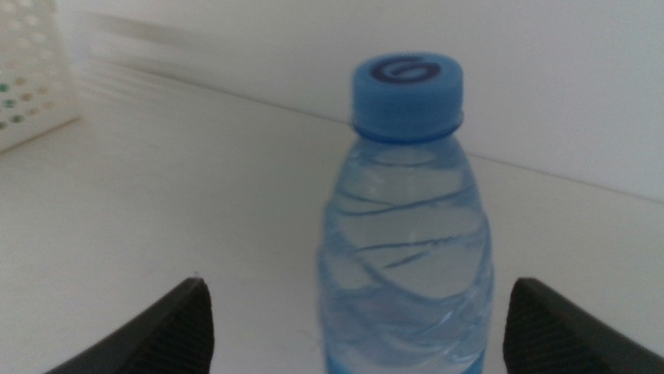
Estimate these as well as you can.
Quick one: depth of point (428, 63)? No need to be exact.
0.38 meters.
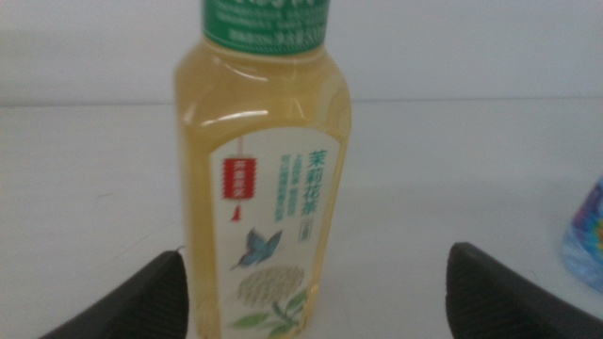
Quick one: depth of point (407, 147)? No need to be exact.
0.36 meters.
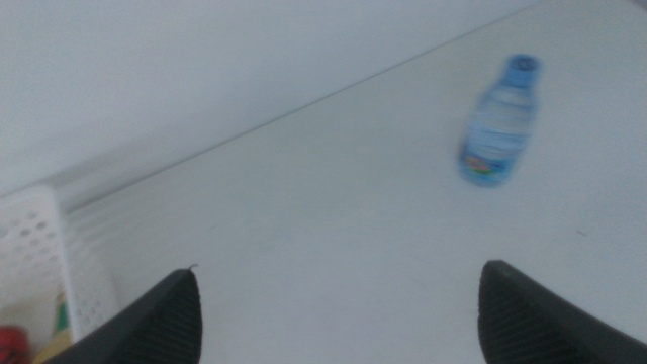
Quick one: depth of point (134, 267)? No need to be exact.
0.52 meters.
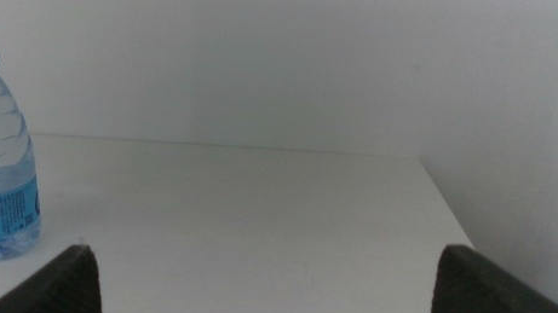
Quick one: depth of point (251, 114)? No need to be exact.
0.64 meters.
